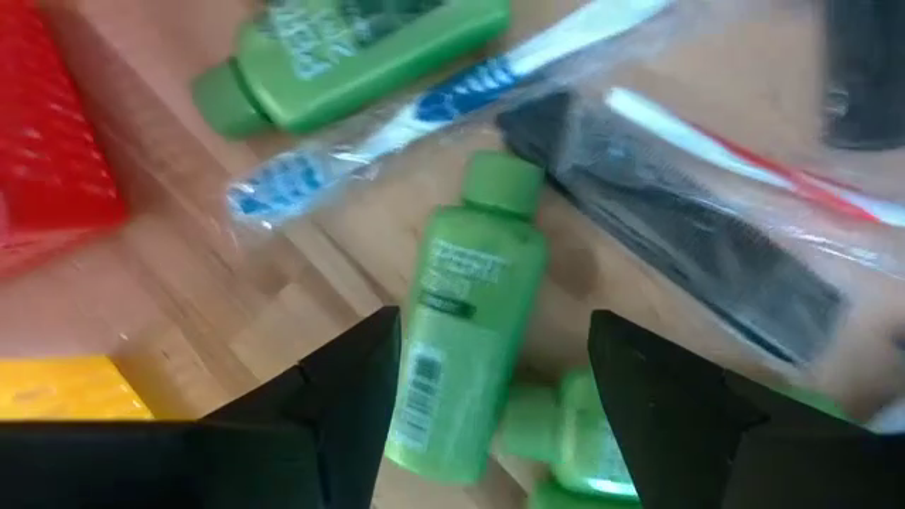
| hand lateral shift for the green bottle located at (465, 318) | left: 0.7 centimeters |
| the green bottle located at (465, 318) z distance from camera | 12.0 centimeters |
